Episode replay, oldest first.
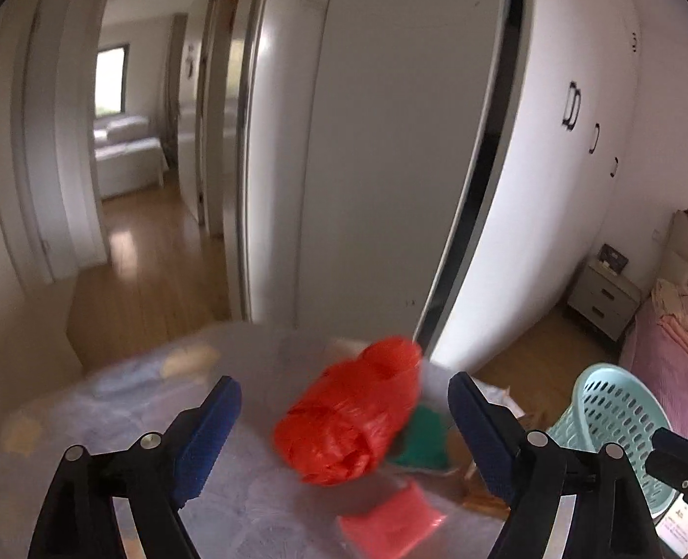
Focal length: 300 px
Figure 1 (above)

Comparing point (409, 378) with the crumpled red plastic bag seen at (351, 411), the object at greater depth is point (409, 378).
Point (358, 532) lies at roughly 135 millimetres from the camera.
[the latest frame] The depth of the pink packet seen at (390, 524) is 137 millimetres.
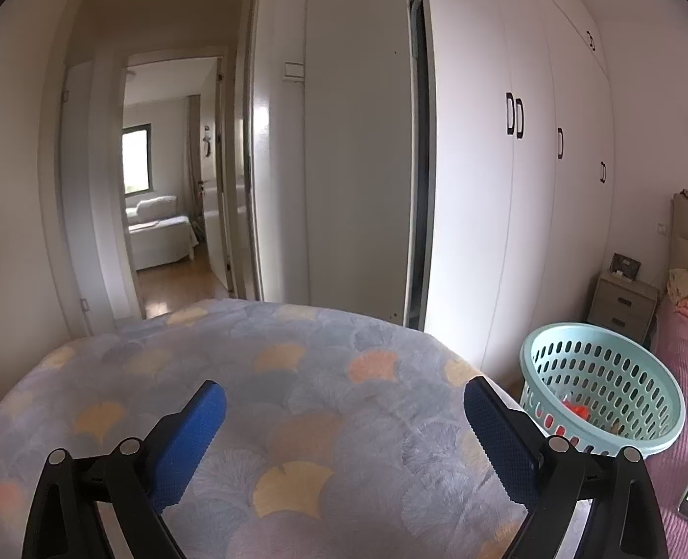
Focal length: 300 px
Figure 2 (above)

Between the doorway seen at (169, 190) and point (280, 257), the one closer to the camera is point (280, 257).
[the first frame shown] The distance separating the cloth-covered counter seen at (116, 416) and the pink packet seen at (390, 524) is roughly 211 millimetres.
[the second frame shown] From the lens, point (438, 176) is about 532 millimetres away.
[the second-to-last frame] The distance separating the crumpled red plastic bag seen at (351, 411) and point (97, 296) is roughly 1858 millimetres.
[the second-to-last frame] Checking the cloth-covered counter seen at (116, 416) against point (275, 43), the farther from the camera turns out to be point (275, 43).
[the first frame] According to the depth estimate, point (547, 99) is 397 millimetres from the camera.
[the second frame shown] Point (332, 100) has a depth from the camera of 759 millimetres.
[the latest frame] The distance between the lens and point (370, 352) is 286 millimetres.
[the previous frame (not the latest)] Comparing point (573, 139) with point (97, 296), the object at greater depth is point (97, 296).
